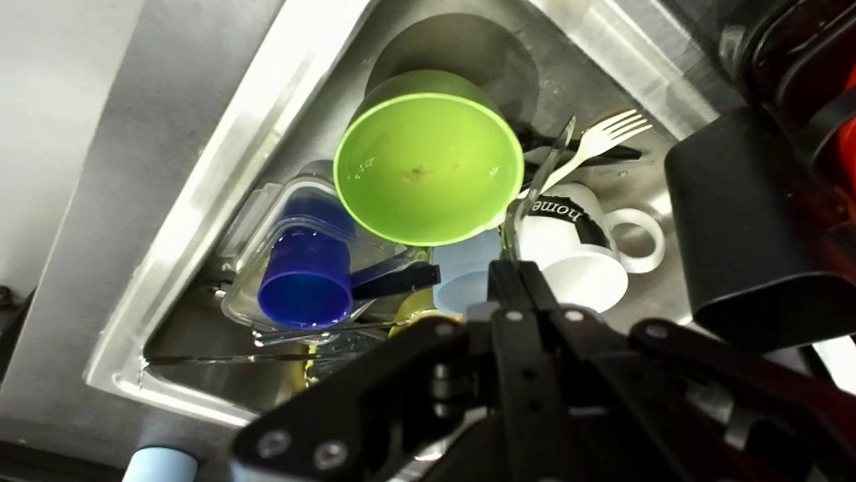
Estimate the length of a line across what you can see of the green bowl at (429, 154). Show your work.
True size ~ 14.2 cm
Opposite edges: (391, 239), (474, 84)
Apparent size = sqrt((474 - 391)**2 + (239 - 84)**2) = 176 px
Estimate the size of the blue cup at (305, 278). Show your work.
True size ~ 12.1 cm
Opposite edges: (304, 329), (307, 197)
Apparent size = sqrt((307 - 304)**2 + (329 - 197)**2) = 132 px
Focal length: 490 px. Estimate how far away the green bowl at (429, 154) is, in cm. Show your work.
Distance from the camera = focal length * true size / apparent size = 490 * 14.2 / 176 = 39.5 cm
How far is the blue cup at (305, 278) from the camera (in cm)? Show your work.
Distance from the camera = focal length * true size / apparent size = 490 * 12.1 / 132 = 44.9 cm
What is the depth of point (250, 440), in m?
0.08
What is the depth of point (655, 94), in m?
0.28
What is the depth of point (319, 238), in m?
0.44
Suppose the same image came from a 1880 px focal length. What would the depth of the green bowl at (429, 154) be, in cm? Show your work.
Distance from the camera = focal length * true size / apparent size = 1880 * 14.2 / 176 = 151.7 cm
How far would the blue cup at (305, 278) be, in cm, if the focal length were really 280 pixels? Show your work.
Distance from the camera = focal length * true size / apparent size = 280 * 12.1 / 132 = 25.7 cm
